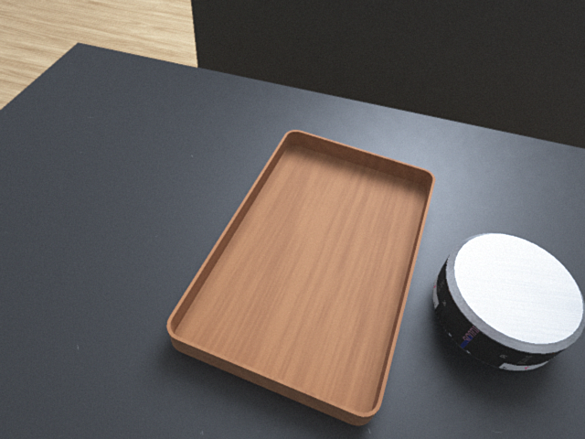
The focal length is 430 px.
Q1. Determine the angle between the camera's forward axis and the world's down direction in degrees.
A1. 40

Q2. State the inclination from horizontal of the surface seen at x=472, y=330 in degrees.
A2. 89

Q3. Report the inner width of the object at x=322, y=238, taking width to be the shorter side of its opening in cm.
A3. 12.5

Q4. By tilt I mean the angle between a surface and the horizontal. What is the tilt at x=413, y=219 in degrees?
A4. 1

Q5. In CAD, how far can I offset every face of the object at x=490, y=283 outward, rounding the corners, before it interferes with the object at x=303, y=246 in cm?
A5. 1.7

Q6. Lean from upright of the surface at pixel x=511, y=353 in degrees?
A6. 1

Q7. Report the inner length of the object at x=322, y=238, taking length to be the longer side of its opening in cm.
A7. 20.1

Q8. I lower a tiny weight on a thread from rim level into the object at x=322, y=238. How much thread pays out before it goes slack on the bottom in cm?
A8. 1.6

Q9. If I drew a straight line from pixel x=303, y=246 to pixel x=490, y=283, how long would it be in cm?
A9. 12.5

